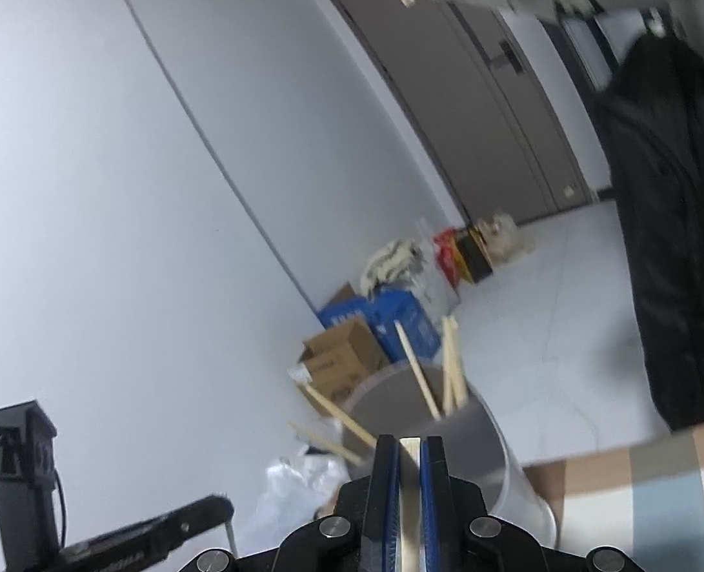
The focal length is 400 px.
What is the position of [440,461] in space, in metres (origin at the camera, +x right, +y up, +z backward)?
(0.024, -0.049, -0.100)

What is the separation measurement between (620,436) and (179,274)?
127.2 cm

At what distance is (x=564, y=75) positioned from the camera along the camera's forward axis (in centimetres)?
175.6

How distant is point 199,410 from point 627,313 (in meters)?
1.351

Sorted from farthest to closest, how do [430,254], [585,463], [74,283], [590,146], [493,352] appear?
[590,146] → [430,254] → [493,352] → [74,283] → [585,463]

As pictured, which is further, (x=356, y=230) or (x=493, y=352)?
(x=356, y=230)

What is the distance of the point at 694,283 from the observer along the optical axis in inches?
9.32

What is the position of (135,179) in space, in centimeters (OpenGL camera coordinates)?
(-69.8, 36.0, -110.8)

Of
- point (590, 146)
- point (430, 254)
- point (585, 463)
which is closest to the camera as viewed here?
point (585, 463)

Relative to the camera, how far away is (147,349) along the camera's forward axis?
1.006 metres

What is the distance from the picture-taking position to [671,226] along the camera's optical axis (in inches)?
9.18

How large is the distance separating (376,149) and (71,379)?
1.883 metres

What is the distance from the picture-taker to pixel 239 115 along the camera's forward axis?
1497mm

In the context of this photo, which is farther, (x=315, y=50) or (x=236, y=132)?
(x=315, y=50)

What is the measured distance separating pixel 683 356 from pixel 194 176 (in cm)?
139.8

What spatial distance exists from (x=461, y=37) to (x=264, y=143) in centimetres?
135.7

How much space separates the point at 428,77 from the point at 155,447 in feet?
7.710

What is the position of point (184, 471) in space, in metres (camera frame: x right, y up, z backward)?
(-0.489, -0.494, -0.955)

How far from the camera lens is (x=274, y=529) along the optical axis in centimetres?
87.3

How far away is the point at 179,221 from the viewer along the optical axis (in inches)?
46.86

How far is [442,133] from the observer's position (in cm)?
235.0

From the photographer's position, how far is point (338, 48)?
86.63 inches

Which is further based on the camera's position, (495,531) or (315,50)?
(315,50)
